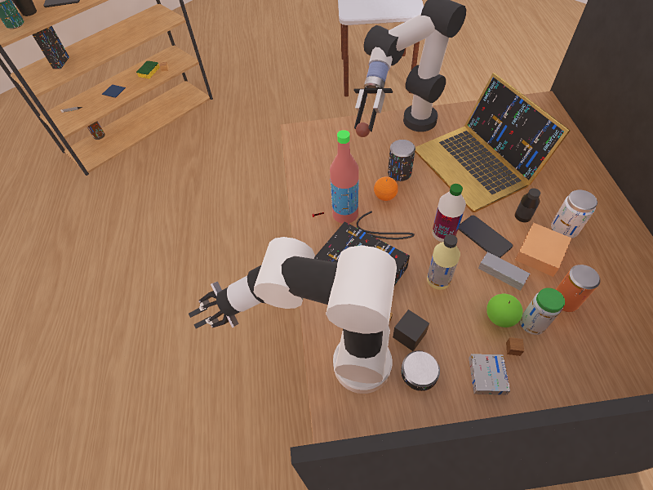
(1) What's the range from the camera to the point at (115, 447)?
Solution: ~1558 millimeters
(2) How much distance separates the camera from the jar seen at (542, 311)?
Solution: ~982 millimeters
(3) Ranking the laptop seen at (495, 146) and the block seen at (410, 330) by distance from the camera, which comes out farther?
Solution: the laptop
